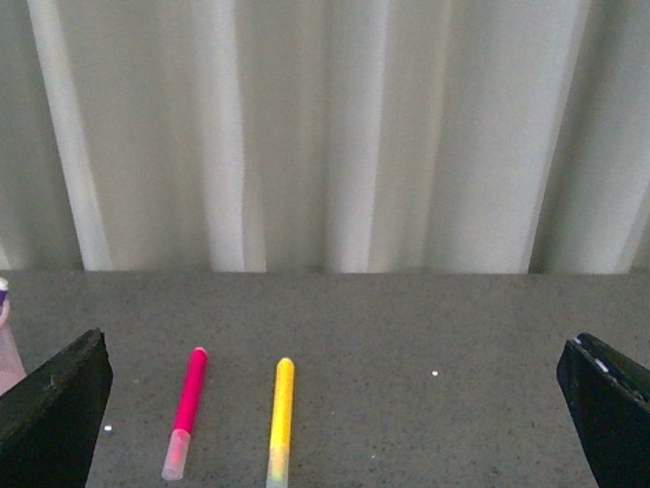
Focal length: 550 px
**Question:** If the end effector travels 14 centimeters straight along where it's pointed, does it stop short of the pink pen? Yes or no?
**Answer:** Yes.

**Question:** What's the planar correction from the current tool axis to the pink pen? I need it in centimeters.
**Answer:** Jog 8.9 centimeters left and 29.3 centimeters down.

